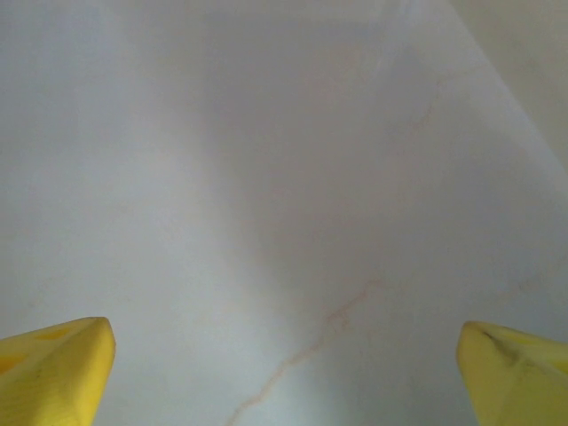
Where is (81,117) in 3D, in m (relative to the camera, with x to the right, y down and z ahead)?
(-0.114, -0.054, 0.196)

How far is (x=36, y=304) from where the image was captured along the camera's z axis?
14.7 centimetres

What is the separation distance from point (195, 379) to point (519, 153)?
10.55 inches

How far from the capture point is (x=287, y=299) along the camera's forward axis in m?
0.171

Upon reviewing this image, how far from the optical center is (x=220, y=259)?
174 millimetres

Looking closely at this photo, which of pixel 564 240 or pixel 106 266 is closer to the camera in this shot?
pixel 106 266

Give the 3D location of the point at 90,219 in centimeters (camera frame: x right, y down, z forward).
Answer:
(-9.4, 0.3, 17.0)

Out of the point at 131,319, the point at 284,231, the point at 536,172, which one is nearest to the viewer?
the point at 131,319

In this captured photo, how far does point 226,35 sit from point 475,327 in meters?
0.245

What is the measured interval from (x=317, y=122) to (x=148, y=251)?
0.440 ft

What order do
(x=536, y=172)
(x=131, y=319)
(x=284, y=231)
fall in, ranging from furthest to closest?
(x=536, y=172) > (x=284, y=231) > (x=131, y=319)

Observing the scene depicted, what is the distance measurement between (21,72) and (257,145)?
0.473 feet

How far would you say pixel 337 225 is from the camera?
197 millimetres

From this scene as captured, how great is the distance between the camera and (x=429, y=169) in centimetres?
23.2

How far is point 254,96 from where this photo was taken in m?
0.231

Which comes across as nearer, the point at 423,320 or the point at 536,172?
the point at 423,320

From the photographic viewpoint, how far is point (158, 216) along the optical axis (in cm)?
17.8

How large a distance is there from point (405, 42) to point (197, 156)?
0.708 ft

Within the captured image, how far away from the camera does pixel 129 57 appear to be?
0.224 metres

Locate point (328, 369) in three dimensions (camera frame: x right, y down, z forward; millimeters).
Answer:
(21, 72, 159)

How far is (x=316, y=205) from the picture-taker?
20.1 cm

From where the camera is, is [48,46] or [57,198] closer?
[57,198]

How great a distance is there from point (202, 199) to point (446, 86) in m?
0.220
